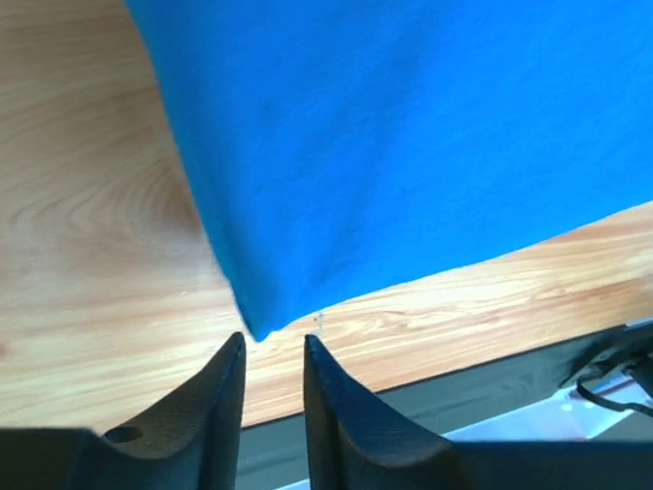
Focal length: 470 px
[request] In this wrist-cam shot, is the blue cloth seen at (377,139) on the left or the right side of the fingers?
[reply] right
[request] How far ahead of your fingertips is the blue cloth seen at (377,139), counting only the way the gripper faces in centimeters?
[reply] around 1.3 cm
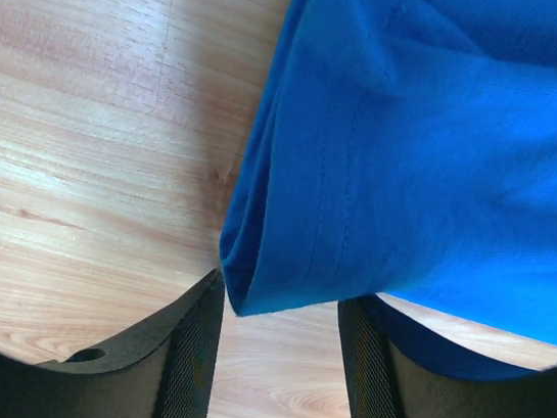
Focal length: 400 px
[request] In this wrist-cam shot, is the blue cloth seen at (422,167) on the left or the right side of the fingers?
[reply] right
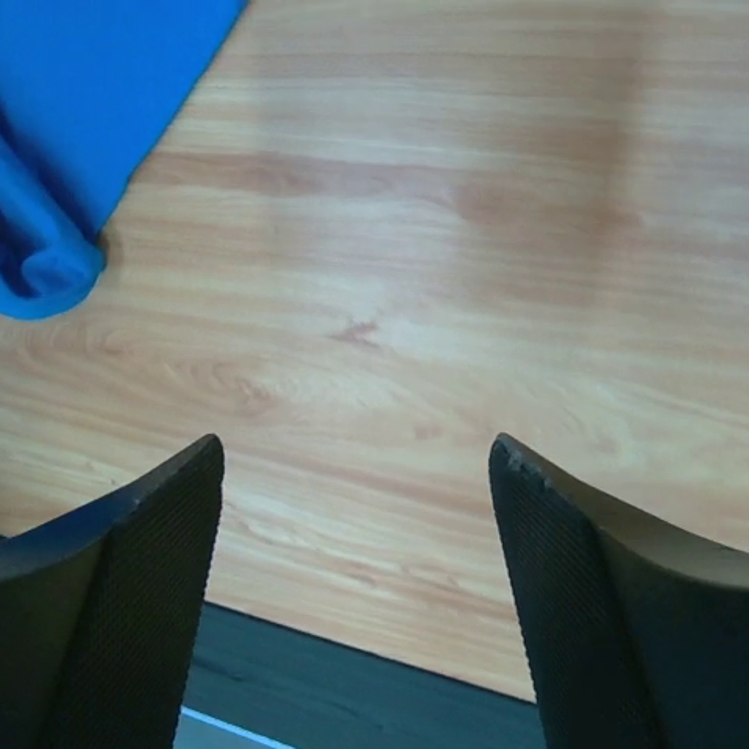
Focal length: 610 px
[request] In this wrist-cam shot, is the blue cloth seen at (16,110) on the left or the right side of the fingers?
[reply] left
